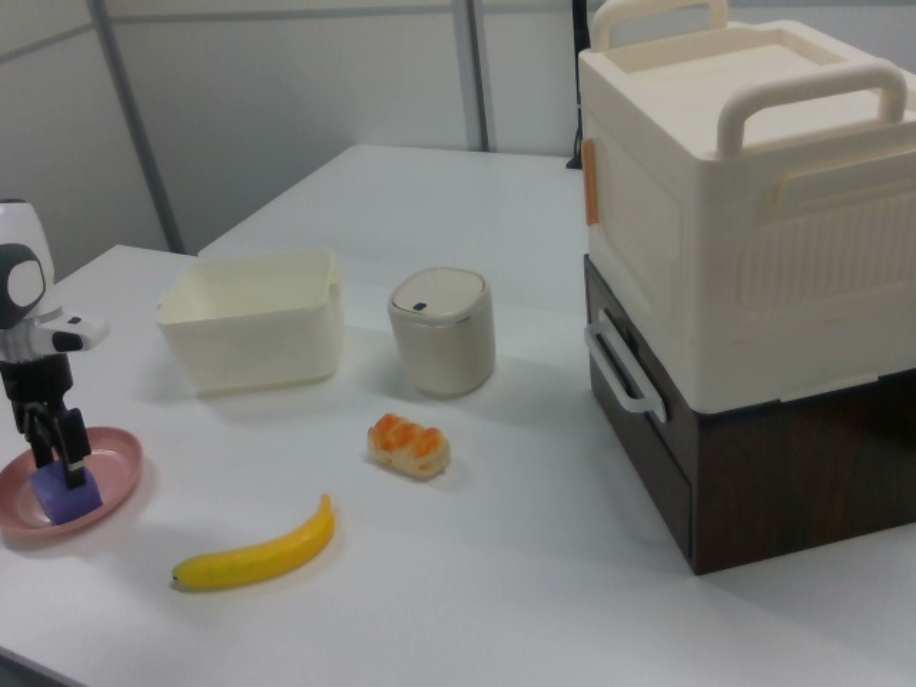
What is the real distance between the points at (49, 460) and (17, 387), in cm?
15.0
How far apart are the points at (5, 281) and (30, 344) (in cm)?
12.2
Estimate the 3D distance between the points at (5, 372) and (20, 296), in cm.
14.3
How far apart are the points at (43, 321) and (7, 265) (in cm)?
11.4
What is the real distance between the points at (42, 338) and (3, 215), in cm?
14.4
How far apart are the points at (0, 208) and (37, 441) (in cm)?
31.9
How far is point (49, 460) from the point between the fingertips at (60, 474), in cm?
4.3
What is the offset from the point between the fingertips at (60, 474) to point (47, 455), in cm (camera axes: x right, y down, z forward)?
-2.9, -2.0, 2.7
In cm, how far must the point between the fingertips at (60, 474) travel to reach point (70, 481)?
5.1
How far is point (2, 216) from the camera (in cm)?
94.4
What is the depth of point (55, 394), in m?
1.03
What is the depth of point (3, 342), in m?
0.99
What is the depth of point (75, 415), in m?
1.02
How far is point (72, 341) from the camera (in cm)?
100.3
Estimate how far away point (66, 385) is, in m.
1.04
